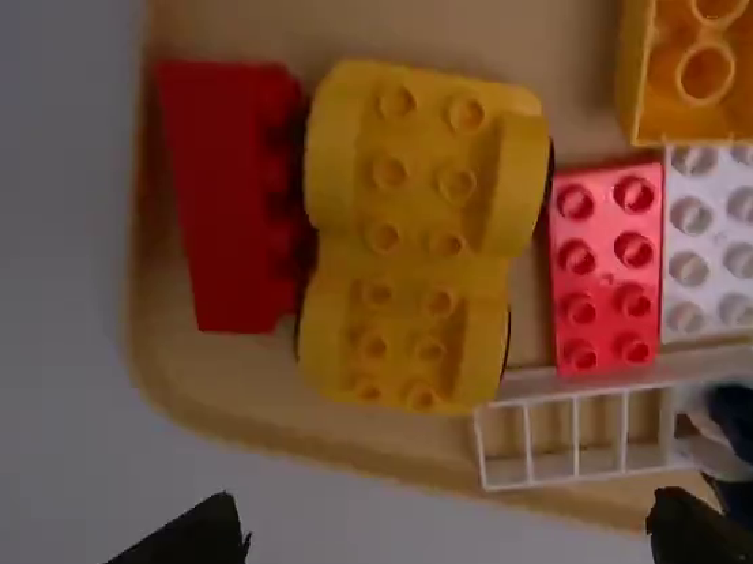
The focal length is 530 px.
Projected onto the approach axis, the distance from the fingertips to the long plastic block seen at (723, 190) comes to 8 centimetres.
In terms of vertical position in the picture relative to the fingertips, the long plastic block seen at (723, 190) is further up.
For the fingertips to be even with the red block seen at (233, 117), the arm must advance 6 centimetres.
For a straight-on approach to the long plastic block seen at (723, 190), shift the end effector 8 centimetres right and 4 centimetres up.
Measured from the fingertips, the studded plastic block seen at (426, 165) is 8 centimetres away.
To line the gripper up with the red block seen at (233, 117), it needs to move 5 centimetres left.
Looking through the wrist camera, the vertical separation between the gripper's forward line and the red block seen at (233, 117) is 6 centimetres up.
